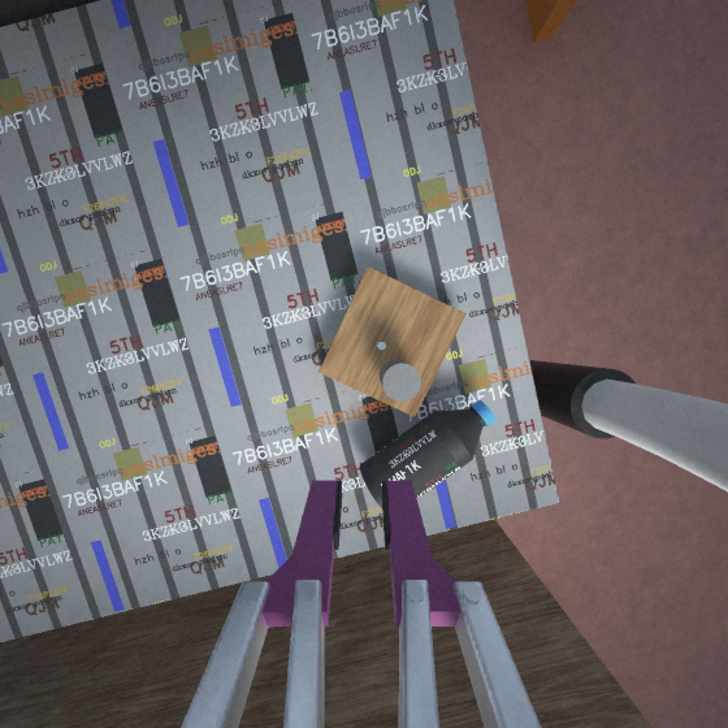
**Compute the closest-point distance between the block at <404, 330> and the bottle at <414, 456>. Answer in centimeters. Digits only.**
0.9

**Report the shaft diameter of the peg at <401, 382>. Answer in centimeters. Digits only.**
3.9

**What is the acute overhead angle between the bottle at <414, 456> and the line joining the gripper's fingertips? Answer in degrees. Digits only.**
37

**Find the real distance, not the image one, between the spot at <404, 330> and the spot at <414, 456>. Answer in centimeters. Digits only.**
14.4

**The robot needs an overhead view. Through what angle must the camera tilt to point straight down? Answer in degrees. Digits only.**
4

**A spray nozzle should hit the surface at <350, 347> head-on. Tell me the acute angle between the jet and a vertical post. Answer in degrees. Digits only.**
0

